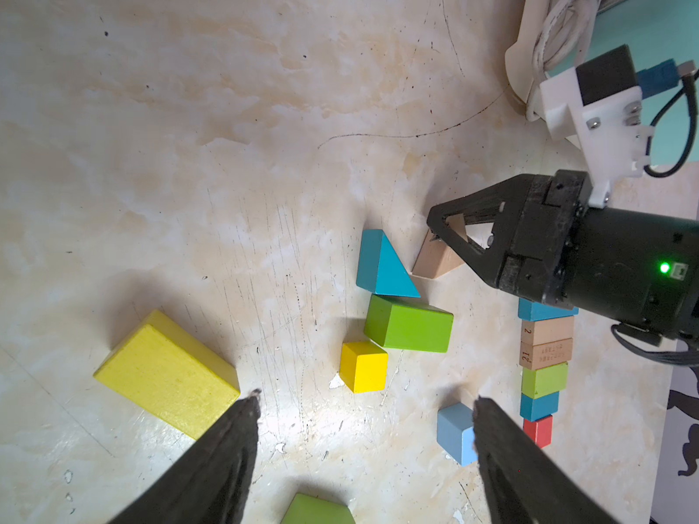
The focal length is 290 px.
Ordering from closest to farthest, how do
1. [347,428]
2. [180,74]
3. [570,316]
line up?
[180,74]
[347,428]
[570,316]

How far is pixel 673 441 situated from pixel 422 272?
0.72 m

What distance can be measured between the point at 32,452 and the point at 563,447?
1.629 feet

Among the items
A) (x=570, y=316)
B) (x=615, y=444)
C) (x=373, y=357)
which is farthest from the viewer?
(x=615, y=444)

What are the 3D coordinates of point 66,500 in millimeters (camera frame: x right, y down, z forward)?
(-145, 114, 160)

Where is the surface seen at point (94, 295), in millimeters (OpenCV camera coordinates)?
(-130, 16, 155)

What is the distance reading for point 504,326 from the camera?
0.984 ft

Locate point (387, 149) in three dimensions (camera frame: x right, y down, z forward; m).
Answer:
(0.030, -0.081, 0.221)

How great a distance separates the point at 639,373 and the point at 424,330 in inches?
19.07

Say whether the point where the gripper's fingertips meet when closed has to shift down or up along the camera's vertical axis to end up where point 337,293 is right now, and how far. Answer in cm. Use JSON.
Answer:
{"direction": "up", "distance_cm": 2.6}

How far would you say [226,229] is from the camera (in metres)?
0.18

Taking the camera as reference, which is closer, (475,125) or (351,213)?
(351,213)

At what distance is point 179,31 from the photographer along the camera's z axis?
15.9cm

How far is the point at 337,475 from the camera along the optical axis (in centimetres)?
22.9

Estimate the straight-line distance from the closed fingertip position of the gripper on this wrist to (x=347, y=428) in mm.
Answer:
150

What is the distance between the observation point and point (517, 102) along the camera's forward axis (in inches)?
11.05

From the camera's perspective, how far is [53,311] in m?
0.15

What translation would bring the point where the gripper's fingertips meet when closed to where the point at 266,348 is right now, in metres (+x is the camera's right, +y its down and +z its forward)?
(-0.058, 0.006, 0.099)

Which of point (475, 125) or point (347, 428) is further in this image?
point (475, 125)

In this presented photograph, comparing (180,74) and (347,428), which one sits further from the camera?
(347,428)

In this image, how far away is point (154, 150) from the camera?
0.16 metres

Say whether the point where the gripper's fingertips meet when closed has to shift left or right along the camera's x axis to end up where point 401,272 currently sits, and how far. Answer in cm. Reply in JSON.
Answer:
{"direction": "right", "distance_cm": 3.3}

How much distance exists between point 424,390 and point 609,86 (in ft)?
0.78

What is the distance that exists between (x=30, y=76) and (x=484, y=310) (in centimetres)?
34.0

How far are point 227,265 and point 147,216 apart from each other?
0.156 feet

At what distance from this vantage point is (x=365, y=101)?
21.0 cm

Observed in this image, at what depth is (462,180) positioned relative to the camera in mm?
258
